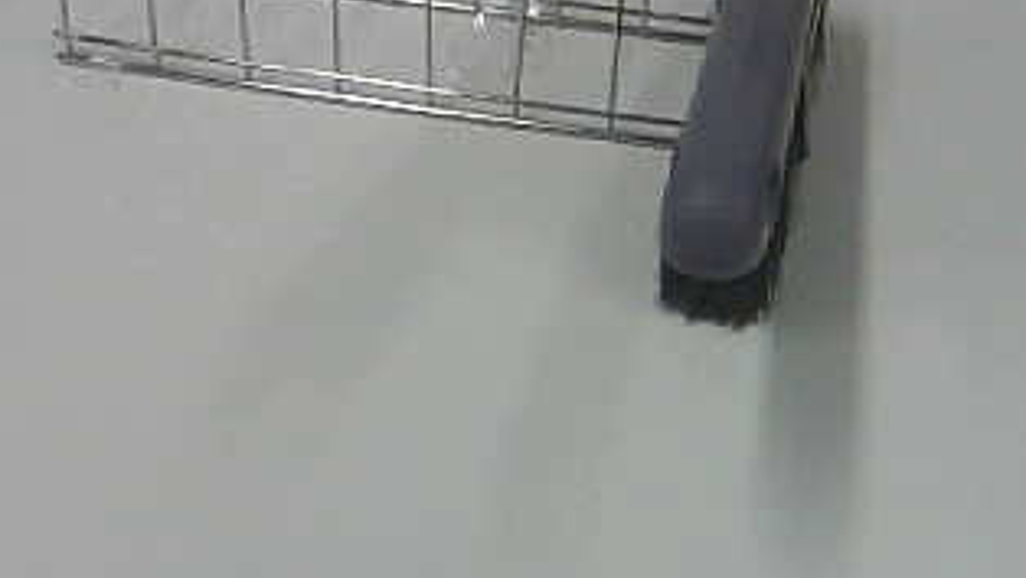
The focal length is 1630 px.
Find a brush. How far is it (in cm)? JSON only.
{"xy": [743, 73], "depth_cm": 53.7}
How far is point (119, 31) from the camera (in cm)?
67.7
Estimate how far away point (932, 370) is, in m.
0.561
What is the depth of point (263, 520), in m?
0.486
